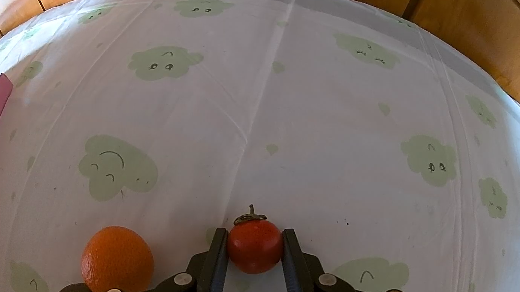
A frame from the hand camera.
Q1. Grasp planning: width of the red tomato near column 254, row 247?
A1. About 30 mm.

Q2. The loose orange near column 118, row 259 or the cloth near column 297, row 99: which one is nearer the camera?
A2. The loose orange.

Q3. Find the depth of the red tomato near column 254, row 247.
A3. About 106 mm.

